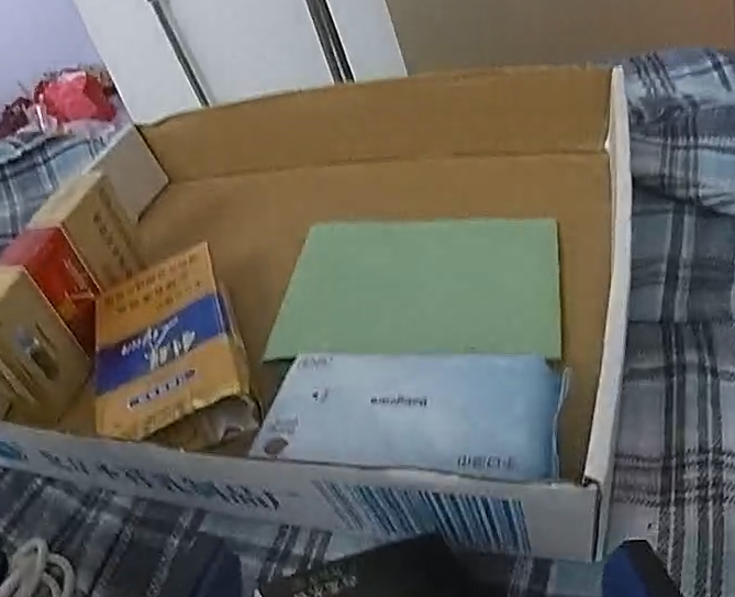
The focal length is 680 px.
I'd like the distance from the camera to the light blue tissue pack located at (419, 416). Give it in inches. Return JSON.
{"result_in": 6.5}

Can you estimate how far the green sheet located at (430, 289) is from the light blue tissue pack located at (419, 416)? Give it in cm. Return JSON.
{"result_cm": 7.1}

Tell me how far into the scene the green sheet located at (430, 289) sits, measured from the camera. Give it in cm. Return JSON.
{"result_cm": 22.8}

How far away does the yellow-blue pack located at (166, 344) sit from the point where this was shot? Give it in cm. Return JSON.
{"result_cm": 22.6}

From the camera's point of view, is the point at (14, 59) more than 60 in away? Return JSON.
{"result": true}

